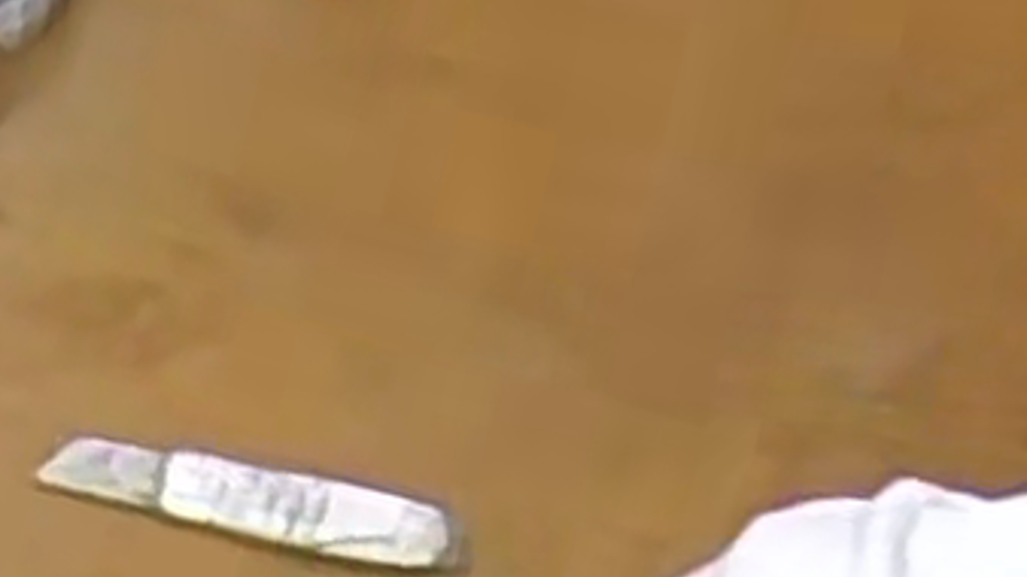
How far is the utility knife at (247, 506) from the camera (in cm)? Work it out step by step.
Edges: (49, 456), (458, 548)
Real size across the line of sight ~ 11.3 cm
Apparent size = sqrt((458 - 49)**2 + (548 - 456)**2) = 419 px
Focal length ~ 2200 px
Distance = focal length * real size / apparent size = 2200 * 11.3 / 419 = 59.3 cm
